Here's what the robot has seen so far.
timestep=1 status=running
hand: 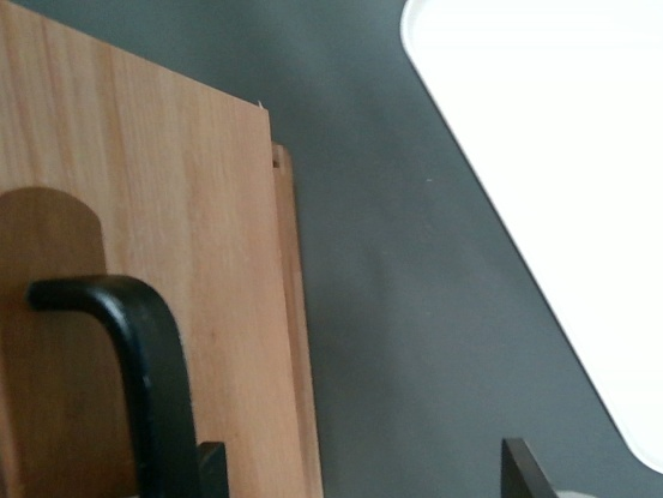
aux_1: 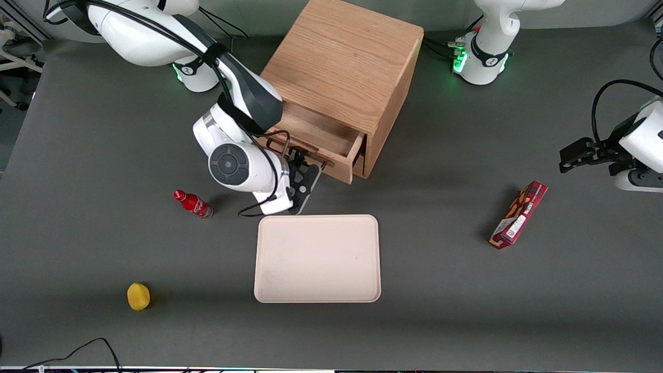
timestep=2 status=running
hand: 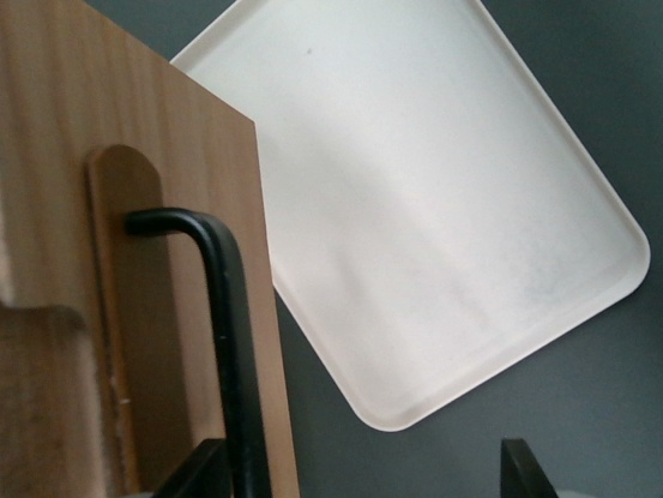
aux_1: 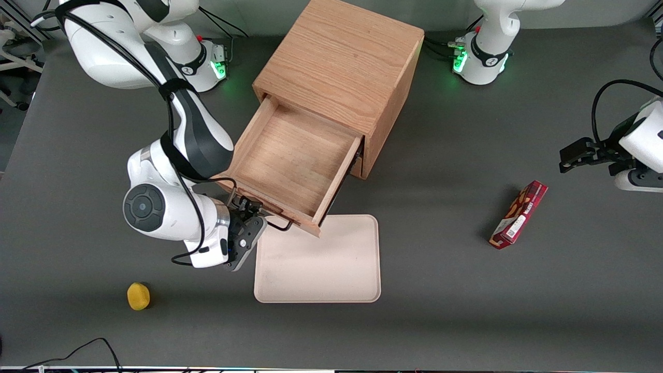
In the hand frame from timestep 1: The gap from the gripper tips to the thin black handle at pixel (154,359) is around 8.0 cm.
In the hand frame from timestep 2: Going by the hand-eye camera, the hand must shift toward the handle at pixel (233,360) up.
